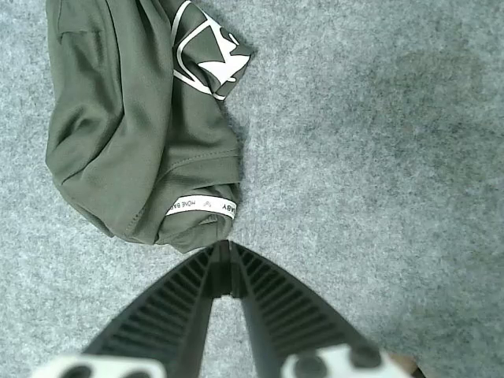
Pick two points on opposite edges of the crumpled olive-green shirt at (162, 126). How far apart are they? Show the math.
True size ≈ 11.3 cm
Endpoints: (50, 126), (231, 126)
Size in the image = 231 − 50 = 181 px
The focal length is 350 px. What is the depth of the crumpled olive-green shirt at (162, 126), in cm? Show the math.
Distance = focal length × true size ÷ size in the image = 350 × 11.3 ÷ 181 = 21.9 cm
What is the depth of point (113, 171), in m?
0.219
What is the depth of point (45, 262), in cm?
28.0
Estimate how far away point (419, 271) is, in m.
0.239
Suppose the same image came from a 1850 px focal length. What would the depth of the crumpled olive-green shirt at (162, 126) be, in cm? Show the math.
Distance = focal length × true size ÷ size in the image = 1850 × 11.3 ÷ 181 = 115.5 cm
